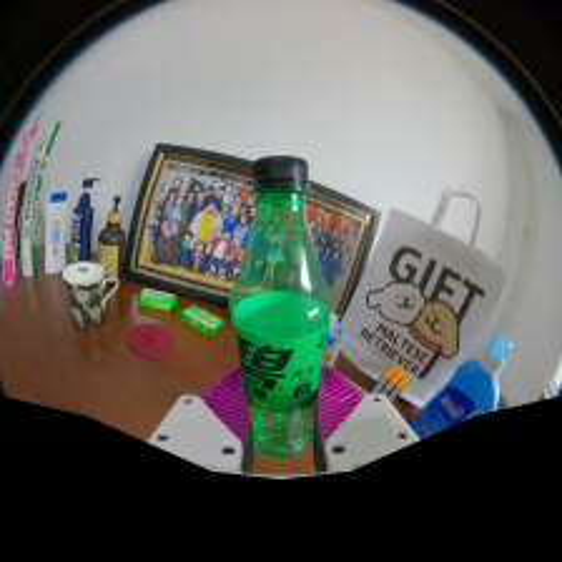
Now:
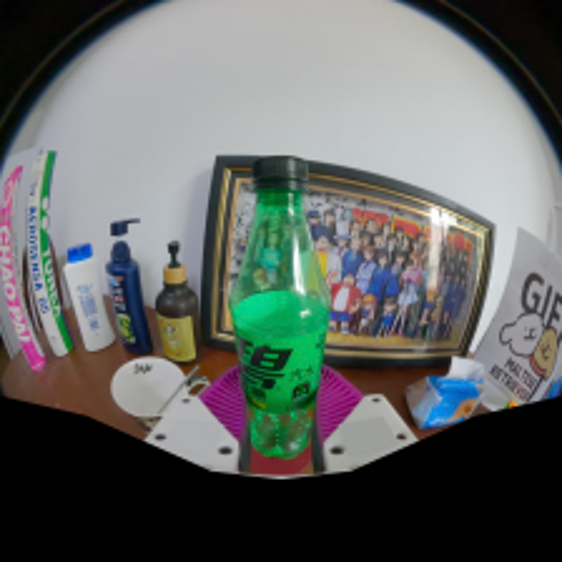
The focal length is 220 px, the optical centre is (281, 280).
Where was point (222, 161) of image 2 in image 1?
[159, 147]
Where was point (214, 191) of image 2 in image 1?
[150, 167]
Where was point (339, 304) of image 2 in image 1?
[219, 254]
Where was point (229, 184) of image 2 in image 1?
[160, 163]
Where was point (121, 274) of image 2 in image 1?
[82, 213]
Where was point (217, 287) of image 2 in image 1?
[139, 232]
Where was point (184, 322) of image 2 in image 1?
[113, 249]
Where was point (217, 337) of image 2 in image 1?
[133, 270]
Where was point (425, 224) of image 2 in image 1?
hidden
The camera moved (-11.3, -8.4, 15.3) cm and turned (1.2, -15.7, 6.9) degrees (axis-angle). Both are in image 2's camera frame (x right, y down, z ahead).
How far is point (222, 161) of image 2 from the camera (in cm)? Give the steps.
Same point in image 1: (159, 147)
Lens distortion: too large to triangulate
Estimated depth ≈ 31.9 cm
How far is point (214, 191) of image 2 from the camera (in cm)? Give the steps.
Same point in image 1: (150, 167)
Lens distortion: too large to triangulate
Estimated depth ≈ 33.3 cm
